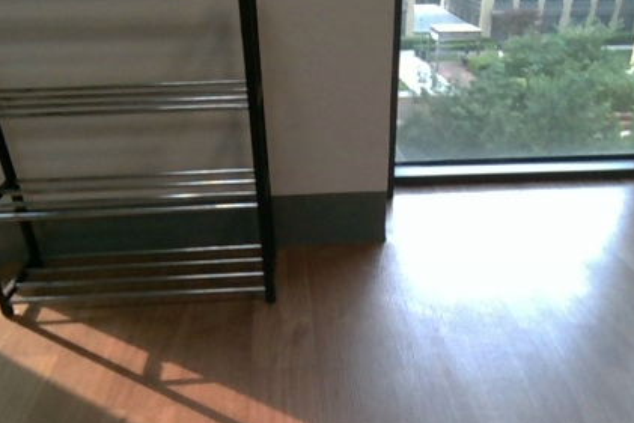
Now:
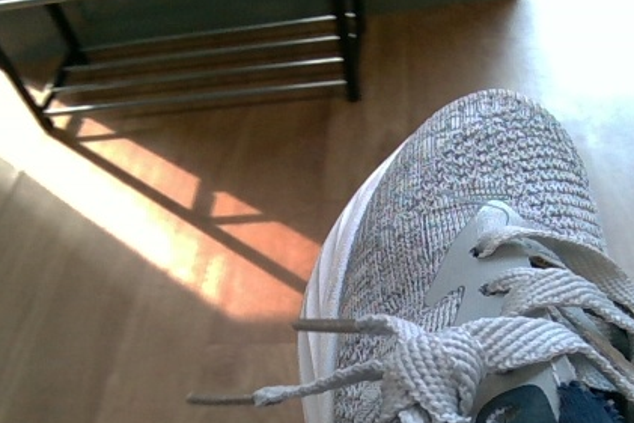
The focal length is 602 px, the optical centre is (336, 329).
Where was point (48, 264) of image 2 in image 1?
[7, 417]
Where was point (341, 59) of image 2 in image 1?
[260, 274]
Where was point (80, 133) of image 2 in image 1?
[38, 318]
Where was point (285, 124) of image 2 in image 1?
[216, 315]
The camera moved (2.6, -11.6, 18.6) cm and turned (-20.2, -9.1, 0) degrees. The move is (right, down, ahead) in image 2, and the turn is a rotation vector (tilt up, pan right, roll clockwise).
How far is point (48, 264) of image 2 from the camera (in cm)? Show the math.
In image 1: (7, 417)
Lens distortion: small
With the camera's turn undone = (7, 417) rotated by (20.2, 9.1, 0) degrees = (120, 203)
Shift in x = 120 - 48 = 72 px
Pixels from centre = 120 - 336 = -216 px
Depth = (focal length × move right - pixels from centre × move ahead) / shift = (602 × 2.6 - (-216) × 18.6) / 72 = (1565.2 - (-4017.6)) / 72 = 5582.8 / 72 = 77.5 cm
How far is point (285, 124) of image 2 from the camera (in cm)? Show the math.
In image 1: (216, 315)
Lens distortion: small
With the camera's turn undone = (216, 315) rotated by (20.2, 9.1, 0) degrees = (309, 94)
Shift in y = 94 - 124 = -30 px
Pixels from centre = 94 - 329 = -235 px
Depth = (focal length × move down - pixels from centre × move ahead) / shift = (602 × (-11.6) - (-235) × 18.6) / (-30) = (-6983.2 - (-4371)) / (-30) = -2612.2 / (-30) = 87.1 cm
